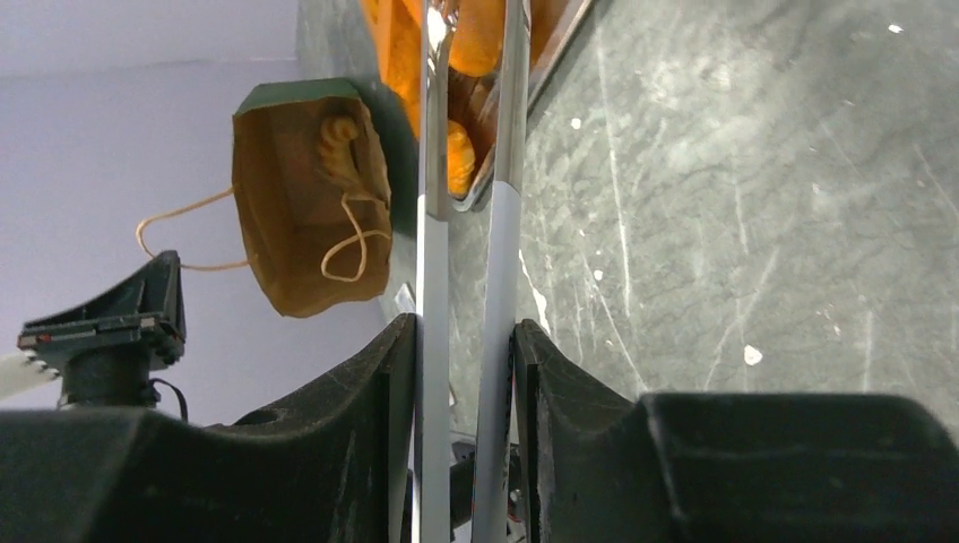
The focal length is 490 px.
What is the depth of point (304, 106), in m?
0.636
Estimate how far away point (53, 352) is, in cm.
37.5
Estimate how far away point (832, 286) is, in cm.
19.1
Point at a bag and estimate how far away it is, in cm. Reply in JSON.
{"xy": [311, 186], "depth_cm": 67.9}
